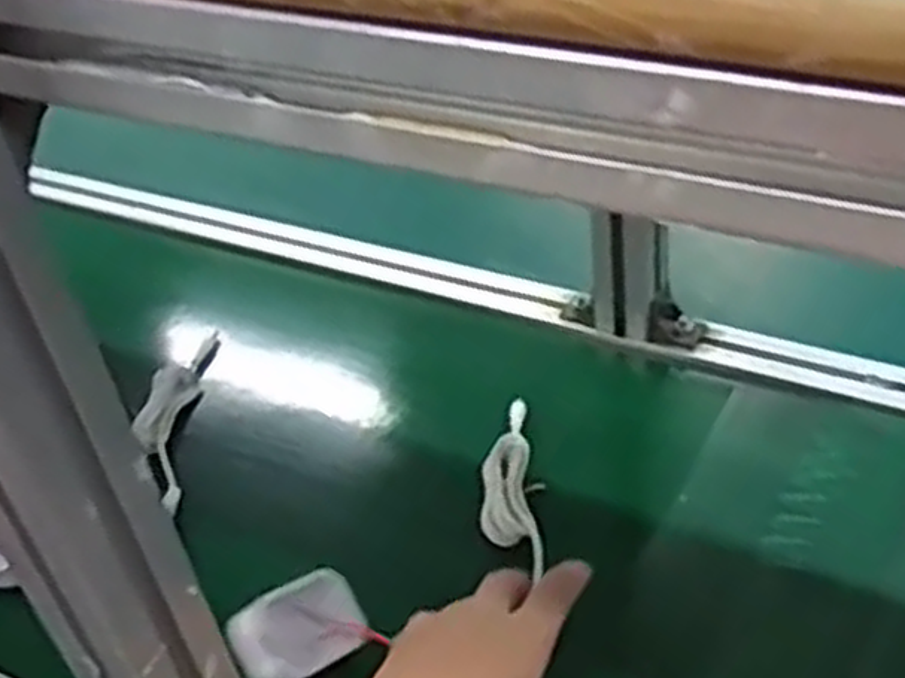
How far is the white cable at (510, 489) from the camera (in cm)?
68.0
